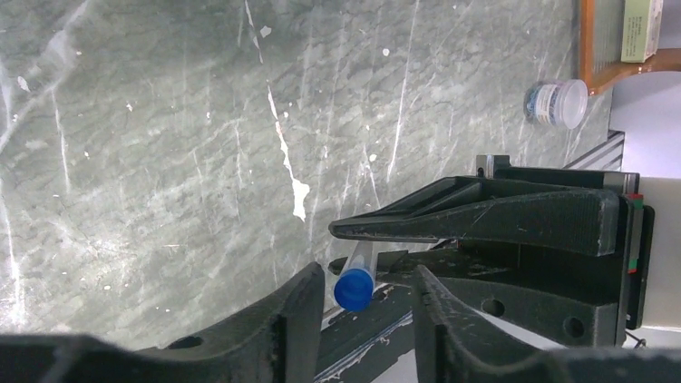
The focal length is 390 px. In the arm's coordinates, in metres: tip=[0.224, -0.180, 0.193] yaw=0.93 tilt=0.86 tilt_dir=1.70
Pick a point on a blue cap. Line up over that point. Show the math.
Blue cap: at (354, 289)
Spot straight below the gripper: (365, 265)
Gap right in the picture ≈ -0.016 m
Gap up in the picture ≈ 0.002 m
Picture right, in the arm's axes = (cos(yaw), sin(yaw)) = (cos(0.93), sin(0.93)) = (0.598, 0.802)
Picture up, in the arm's axes = (-sin(yaw), cos(yaw)) = (-0.802, 0.598)
Move = gap right × picture right + gap up × picture up = -0.016 × (0.598, 0.802) + 0.002 × (-0.802, 0.598) = (-0.011, -0.012) m
Goal = tip + move = (0.224, -0.180) + (-0.011, -0.012) = (0.213, -0.192) m
Length of the move = √((-0.011)² + (-0.012)²) = 0.016 m
Lined up before the move (within 0.02 m)? 0.016 < 0.02, so yes
